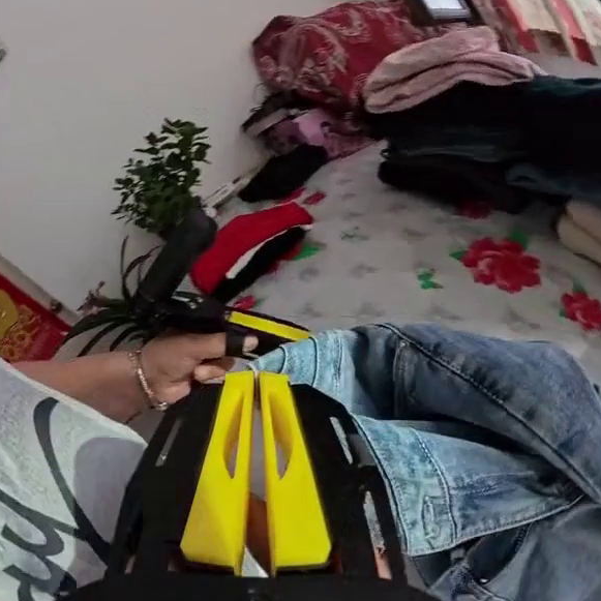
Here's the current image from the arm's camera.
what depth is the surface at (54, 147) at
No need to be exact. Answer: 82 centimetres.
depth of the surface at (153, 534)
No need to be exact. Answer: 4 centimetres.
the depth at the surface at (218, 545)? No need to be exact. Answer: 5 centimetres.
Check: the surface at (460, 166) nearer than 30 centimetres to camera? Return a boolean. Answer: False
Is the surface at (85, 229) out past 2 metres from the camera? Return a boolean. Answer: False
